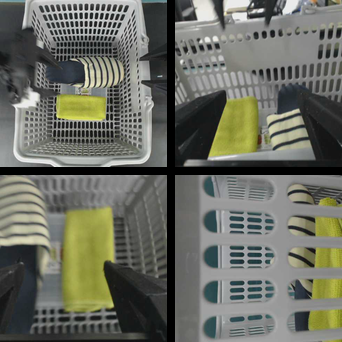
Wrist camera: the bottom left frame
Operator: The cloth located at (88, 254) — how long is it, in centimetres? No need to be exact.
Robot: around 15cm
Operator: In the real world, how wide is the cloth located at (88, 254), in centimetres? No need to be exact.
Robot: Approximately 8cm.
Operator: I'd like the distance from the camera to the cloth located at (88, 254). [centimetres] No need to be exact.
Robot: Maybe 32cm.
